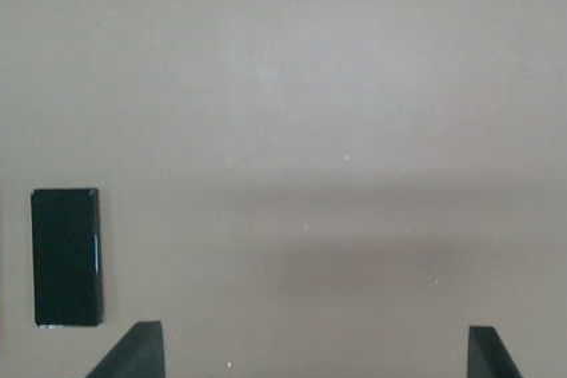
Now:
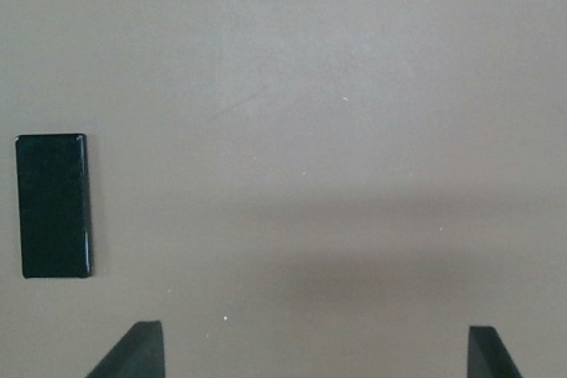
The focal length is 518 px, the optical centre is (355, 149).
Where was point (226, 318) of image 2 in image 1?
[230, 364]
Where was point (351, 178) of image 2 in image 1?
[351, 232]
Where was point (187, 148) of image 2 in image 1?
[195, 203]
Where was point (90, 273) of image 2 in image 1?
[100, 320]
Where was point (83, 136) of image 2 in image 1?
[96, 191]
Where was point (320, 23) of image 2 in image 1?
[324, 85]
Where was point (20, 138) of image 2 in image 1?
[35, 192]
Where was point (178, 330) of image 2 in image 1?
[184, 376]
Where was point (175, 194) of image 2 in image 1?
[183, 246]
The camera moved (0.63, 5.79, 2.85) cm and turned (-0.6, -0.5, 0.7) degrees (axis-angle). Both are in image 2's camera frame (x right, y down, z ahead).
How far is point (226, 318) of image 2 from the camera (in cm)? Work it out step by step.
Same point in image 1: (230, 364)
Lens distortion: small
With the camera's turn undone = (230, 364) rotated by (0.6, 0.5, -0.7) degrees = (238, 359)
Disparity in y = 359 - 318 = 41 px
Pixels from centre = 359 - 149 = 210 px
Depth = (focal length · move down - pixels from centre · move ahead) / disparity = (518 · 5.79 - 210 · 2.85) / 41 = (2999.22 - 598.5) / 41 = 2400.72 / 41 = 58.6 cm
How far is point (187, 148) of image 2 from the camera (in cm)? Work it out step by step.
Same point in image 1: (195, 203)
Lens distortion: small
With the camera's turn undone = (195, 203) rotated by (0.6, 0.5, -0.7) degrees = (201, 199)
Disparity in y = 199 - 148 = 51 px
Pixels from centre = 199 - 149 = 50 px
Depth = (focal length · move down - pixels from centre · move ahead) / disparity = (518 · 5.79 - 50 · 2.85) / 51 = (2999.22 - 142.5) / 51 = 2856.72 / 51 = 56.0 cm
